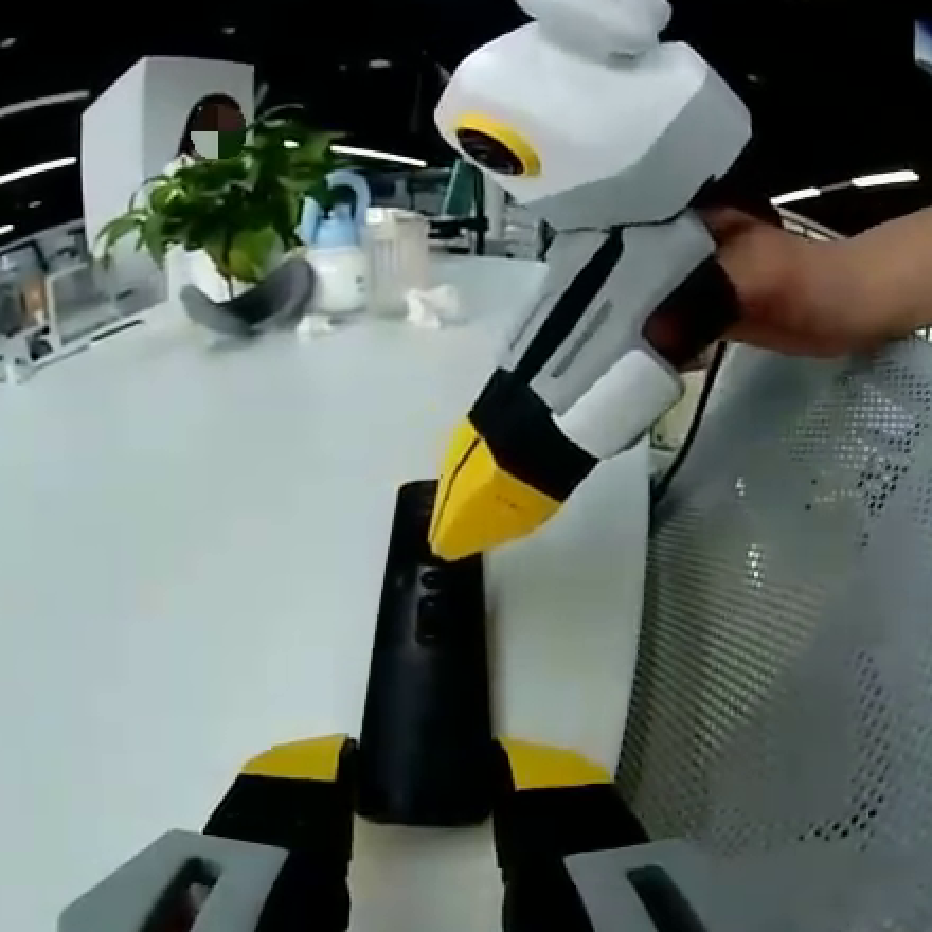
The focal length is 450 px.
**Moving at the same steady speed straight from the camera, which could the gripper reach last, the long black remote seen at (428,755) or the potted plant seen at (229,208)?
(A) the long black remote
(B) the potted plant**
B

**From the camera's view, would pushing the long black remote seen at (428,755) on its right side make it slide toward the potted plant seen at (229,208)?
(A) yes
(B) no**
A

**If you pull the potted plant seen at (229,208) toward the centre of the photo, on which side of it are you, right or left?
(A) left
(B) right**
B

